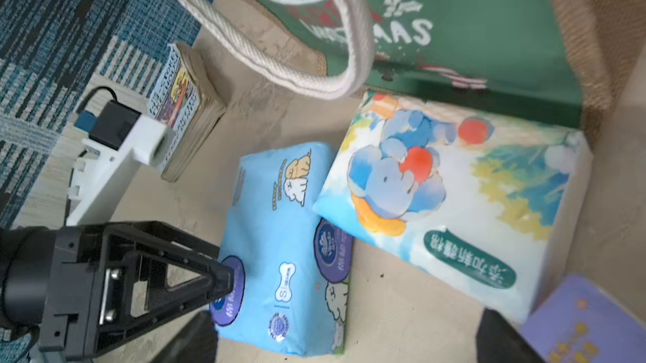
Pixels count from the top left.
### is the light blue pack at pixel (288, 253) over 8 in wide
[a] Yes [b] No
b

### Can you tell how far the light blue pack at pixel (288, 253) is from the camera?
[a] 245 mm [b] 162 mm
a

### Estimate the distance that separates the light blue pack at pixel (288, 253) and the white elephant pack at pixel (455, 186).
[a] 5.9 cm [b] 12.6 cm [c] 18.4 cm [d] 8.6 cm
b

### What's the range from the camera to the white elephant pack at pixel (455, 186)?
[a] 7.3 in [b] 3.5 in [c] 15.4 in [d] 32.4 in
a

